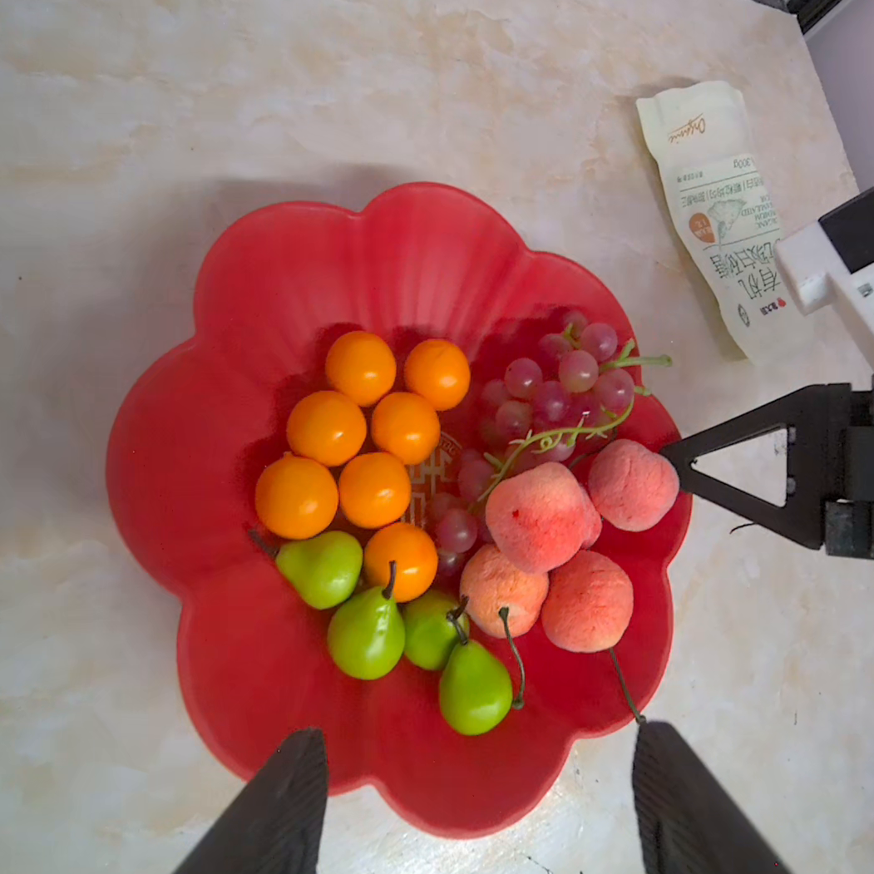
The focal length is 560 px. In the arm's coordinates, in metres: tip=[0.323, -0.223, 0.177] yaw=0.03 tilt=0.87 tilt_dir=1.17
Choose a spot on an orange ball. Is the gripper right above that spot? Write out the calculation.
Orange ball: at (376, 485)
Spot straight below the gripper: (311, 693)
Offset right in the image ≈ 0.020 m
Offset up in the image ≈ 0.076 m
Image right, in the arm's axes = (cos(yaw), sin(yaw)) = (cos(0.03), sin(0.03)) = (1.000, 0.030)
Image up, in the arm's axes = (-sin(yaw), cos(yaw)) = (-0.030, 1.000)
Move = offset right * image right + offset up * image up = 0.020 * (1.000, 0.030) + 0.076 * (-0.030, 1.000) = (0.018, 0.077) m
Target = tip + move = (0.323, -0.223) + (0.018, 0.077) = (0.341, -0.146) m
Distance to move = sqrt(0.018^2 + 0.077^2) = 0.079 m
Lined up (within 0.02 m)? 0.079 >= 0.02, so no
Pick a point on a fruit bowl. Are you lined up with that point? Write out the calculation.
Fruit bowl: at (414, 270)
Spot straight below the gripper: (311, 693)
Offset right in the image ≈ 0.033 m
Offset up in the image ≈ 0.176 m
Image right, in the arm's axes = (cos(yaw), sin(yaw)) = (cos(0.03), sin(0.03)) = (1.000, 0.030)
Image up, in the arm's axes = (-sin(yaw), cos(yaw)) = (-0.030, 1.000)
Move = offset right * image right + offset up * image up = 0.033 * (1.000, 0.030) + 0.176 * (-0.030, 1.000) = (0.028, 0.177) m
Target = tip + move = (0.323, -0.223) + (0.028, 0.177) = (0.351, -0.046) m
Distance to move = sqrt(0.028^2 + 0.177^2) = 0.179 m
Lined up (within 0.02 m)? 0.179 >= 0.02, so no
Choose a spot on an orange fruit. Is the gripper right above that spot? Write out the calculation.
Orange fruit: at (298, 496)
Spot straight below the gripper: (311, 693)
Offset right in the image ≈ -0.011 m
Offset up in the image ≈ 0.069 m
Image right, in the arm's axes = (cos(yaw), sin(yaw)) = (cos(0.03), sin(0.03)) = (1.000, 0.030)
Image up, in the arm's axes = (-sin(yaw), cos(yaw)) = (-0.030, 1.000)
Move = offset right * image right + offset up * image up = -0.011 * (1.000, 0.030) + 0.069 * (-0.030, 1.000) = (-0.013, 0.069) m
Target = tip + move = (0.323, -0.223) + (-0.013, 0.069) = (0.310, -0.154) m
Distance to move = sqrt((-0.013)^2 + 0.069^2) = 0.070 m
Lined up (within 0.02 m)? 0.070 >= 0.02, so no
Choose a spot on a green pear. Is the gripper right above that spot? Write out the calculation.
Green pear: at (364, 627)
Spot straight below the gripper: (311, 693)
Offset right in the image ≈ 0.018 m
Offset up in the image ≈ 0.022 m
Image right, in the arm's axes = (cos(yaw), sin(yaw)) = (cos(0.03), sin(0.03)) = (1.000, 0.030)
Image up, in the arm's axes = (-sin(yaw), cos(yaw)) = (-0.030, 1.000)
Move = offset right * image right + offset up * image up = 0.018 * (1.000, 0.030) + 0.022 * (-0.030, 1.000) = (0.017, 0.023) m
Target = tip + move = (0.323, -0.223) + (0.017, 0.023) = (0.340, -0.200) m
Distance to move = sqrt(0.017^2 + 0.023^2) = 0.029 m
Lined up (within 0.02 m)? 0.029 >= 0.02, so no
